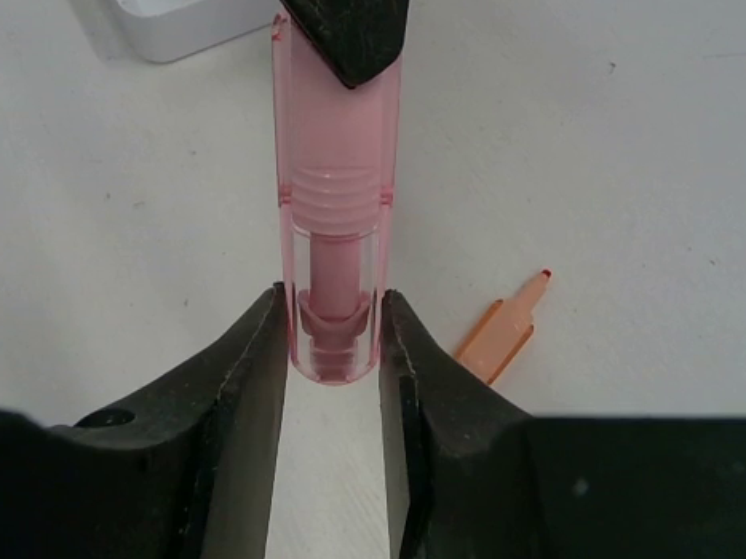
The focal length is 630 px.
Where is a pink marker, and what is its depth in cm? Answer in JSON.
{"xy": [334, 130], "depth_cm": 12.7}
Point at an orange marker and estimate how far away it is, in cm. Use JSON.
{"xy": [505, 329], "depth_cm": 33.6}
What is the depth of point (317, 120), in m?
0.127
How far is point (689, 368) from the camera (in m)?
0.349
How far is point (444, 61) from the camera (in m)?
0.425
